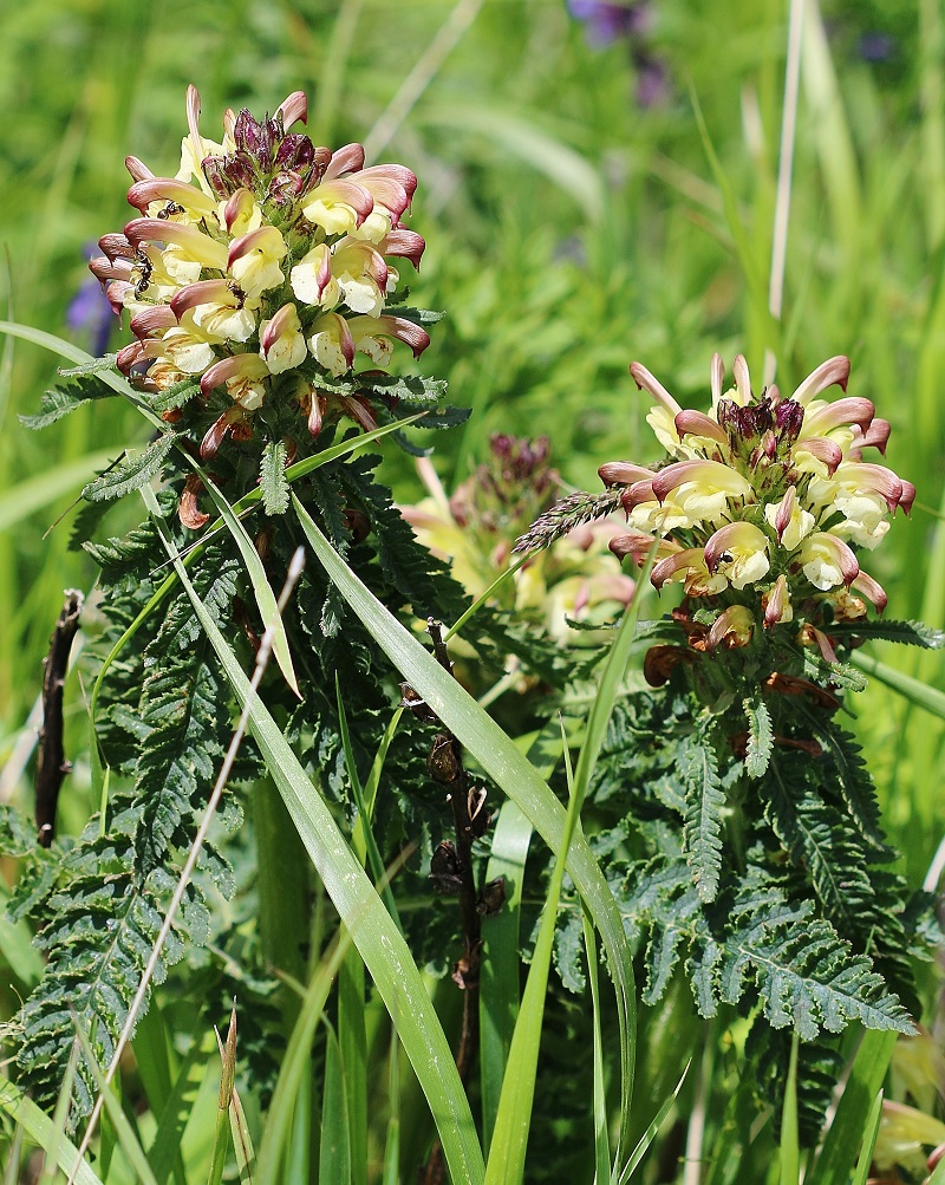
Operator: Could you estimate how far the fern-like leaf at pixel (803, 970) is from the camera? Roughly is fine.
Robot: around 29 cm
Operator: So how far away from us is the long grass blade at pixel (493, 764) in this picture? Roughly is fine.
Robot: around 28 cm
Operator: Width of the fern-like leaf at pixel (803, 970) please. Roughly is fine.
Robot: around 2 cm
